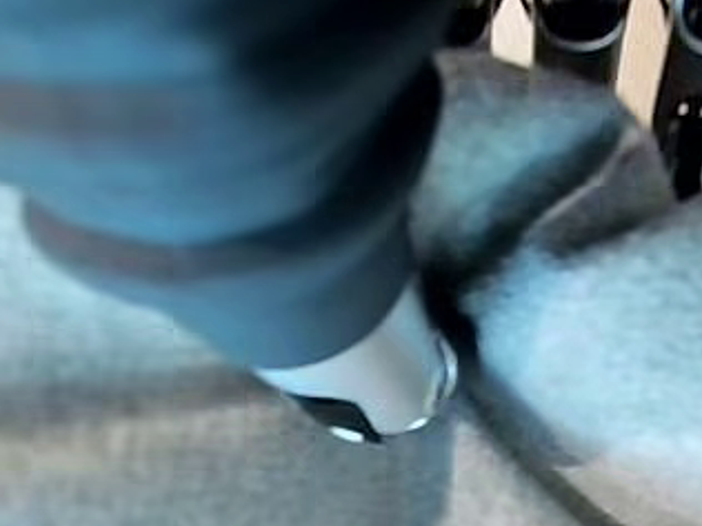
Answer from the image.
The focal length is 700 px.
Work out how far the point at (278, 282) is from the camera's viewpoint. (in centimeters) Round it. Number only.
8
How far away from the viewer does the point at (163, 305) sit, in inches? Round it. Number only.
3
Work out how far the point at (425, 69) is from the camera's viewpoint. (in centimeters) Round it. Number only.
7
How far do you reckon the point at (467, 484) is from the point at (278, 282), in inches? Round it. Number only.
2
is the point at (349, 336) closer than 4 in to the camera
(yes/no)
Yes
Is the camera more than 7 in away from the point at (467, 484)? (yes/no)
No
